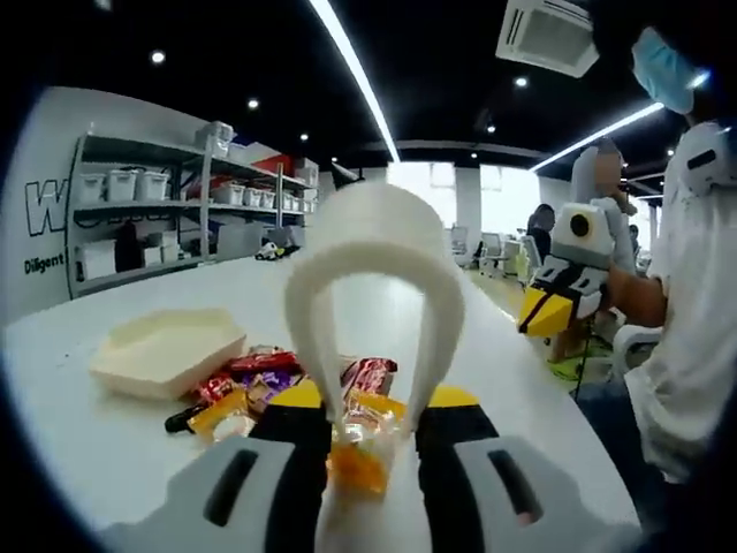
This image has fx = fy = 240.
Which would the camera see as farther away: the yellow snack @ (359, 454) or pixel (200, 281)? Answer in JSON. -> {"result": "pixel (200, 281)"}
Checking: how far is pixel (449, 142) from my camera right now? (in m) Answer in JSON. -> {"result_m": 4.40}
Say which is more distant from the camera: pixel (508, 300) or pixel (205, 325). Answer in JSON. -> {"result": "pixel (508, 300)"}
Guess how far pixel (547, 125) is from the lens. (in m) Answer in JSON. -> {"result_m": 2.73}
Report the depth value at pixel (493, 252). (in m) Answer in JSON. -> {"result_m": 4.74}
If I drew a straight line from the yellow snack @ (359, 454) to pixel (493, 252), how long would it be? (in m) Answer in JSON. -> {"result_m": 5.34}
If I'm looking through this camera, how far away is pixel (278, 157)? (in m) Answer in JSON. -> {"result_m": 3.98}
